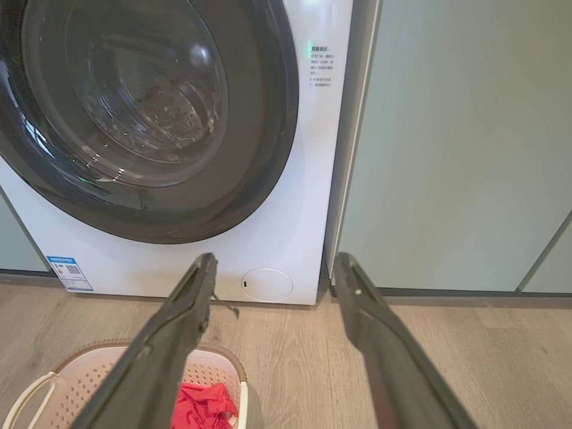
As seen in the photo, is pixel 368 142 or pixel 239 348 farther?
pixel 239 348

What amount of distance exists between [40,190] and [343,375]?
64.2cm

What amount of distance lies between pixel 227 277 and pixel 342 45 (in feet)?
1.56

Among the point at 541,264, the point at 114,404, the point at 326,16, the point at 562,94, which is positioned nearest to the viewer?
the point at 114,404

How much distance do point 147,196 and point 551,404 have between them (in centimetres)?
82.2

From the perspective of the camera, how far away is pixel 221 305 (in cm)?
70.1

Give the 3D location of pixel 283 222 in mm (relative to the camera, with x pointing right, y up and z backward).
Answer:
(-4, -15, -534)

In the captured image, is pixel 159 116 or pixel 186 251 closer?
pixel 159 116

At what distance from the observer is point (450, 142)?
1.524 ft

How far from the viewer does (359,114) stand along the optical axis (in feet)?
1.44

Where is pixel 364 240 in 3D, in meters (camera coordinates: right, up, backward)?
(0.152, -0.050, -0.577)

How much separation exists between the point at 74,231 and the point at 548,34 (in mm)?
831

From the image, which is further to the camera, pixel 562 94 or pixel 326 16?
pixel 562 94

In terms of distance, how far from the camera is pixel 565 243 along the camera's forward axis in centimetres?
59.0

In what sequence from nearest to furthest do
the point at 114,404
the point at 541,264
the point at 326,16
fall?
the point at 114,404
the point at 326,16
the point at 541,264

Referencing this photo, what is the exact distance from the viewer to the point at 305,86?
400mm

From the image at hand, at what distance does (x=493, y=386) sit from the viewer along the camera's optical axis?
1.861 feet

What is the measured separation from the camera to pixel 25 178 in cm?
45.4

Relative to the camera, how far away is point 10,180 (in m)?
0.49

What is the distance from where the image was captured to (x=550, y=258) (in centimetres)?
61.2

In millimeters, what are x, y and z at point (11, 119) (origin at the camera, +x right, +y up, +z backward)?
(-414, 144, -410)

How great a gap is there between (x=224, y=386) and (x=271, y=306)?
0.24 m

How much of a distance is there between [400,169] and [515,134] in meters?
0.18
